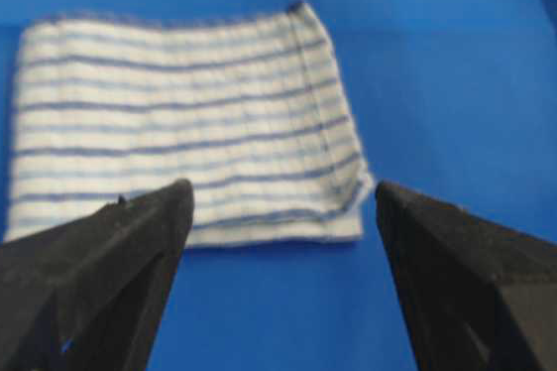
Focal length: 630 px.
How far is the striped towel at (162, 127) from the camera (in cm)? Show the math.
Physical size ≈ 18.2 cm
Edges: (14, 134), (352, 120)
Apparent size = √((352 − 14)² + (134 − 120)²) = 338 px
Distance from the camera = focal length × physical size ÷ apparent size = 630 × 18.2 ÷ 338 = 33.9 cm
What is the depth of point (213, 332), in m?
0.308
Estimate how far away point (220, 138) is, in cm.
35.1
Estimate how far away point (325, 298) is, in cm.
32.4
